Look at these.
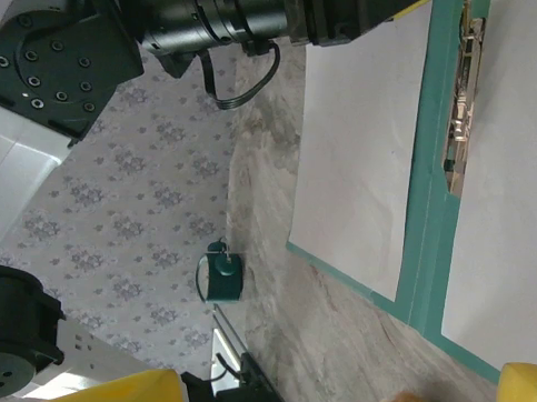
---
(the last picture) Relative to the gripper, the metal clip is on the right.
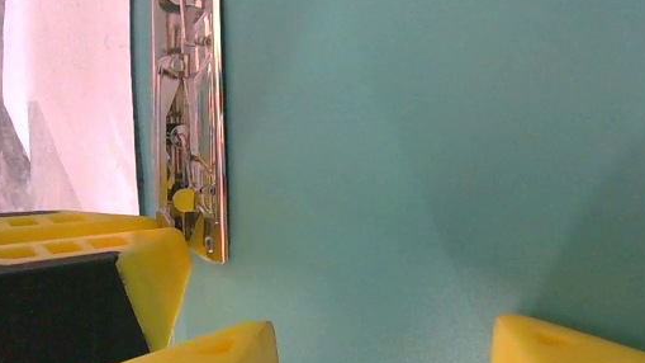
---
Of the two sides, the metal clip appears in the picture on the left.
